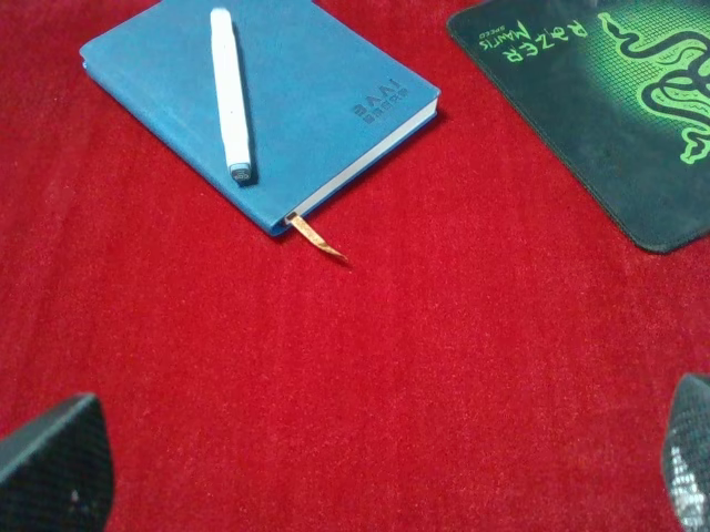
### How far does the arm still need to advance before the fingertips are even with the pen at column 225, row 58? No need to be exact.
About 15 inches, forward only.

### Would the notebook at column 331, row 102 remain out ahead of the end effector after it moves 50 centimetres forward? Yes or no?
no

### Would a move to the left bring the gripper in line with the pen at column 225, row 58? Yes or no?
yes

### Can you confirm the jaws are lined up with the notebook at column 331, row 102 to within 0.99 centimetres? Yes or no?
no

